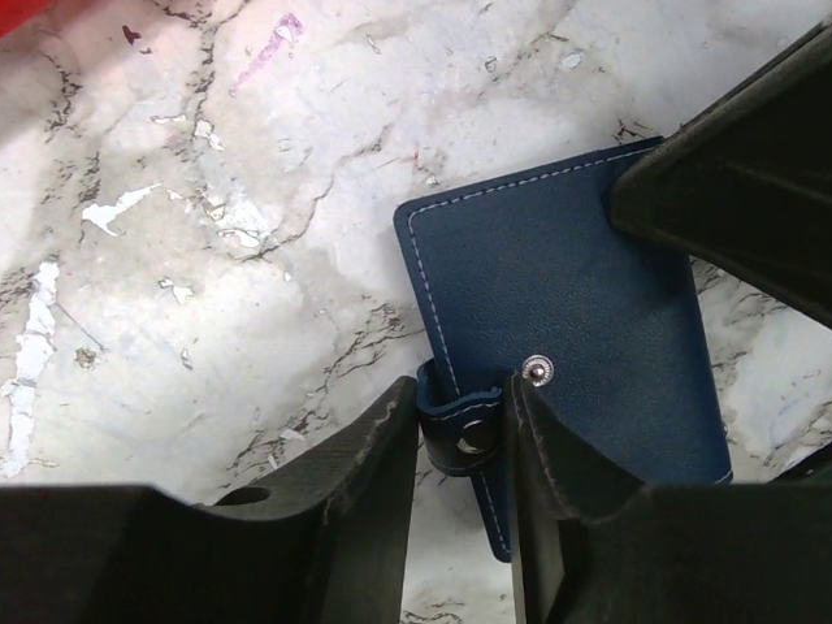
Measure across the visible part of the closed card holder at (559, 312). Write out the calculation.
Physical size ≈ 7.6 cm
Edge pixels: (440, 371), (698, 306)
Apparent size = √((698 - 440)² + (371 - 306)²) = 266 px
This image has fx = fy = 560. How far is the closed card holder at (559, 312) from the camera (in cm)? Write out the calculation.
Depth = focal length × physical size / apparent size = 560 × 7.6 / 266 = 16.0 cm
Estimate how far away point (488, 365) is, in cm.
15.0
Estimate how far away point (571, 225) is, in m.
0.149
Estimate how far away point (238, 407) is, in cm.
15.9
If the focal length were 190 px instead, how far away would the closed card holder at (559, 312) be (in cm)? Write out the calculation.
Depth = focal length × physical size / apparent size = 190 × 7.6 / 266 = 5.4 cm
